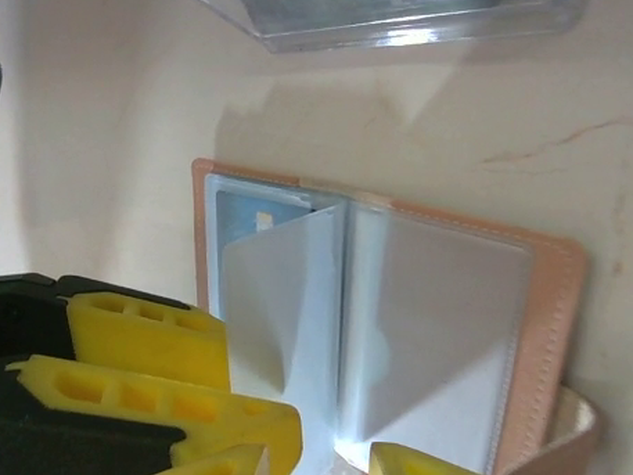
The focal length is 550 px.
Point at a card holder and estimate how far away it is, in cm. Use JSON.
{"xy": [412, 324], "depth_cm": 17.8}
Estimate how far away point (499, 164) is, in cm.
14.7
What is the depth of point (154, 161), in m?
0.261
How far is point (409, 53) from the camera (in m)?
0.159
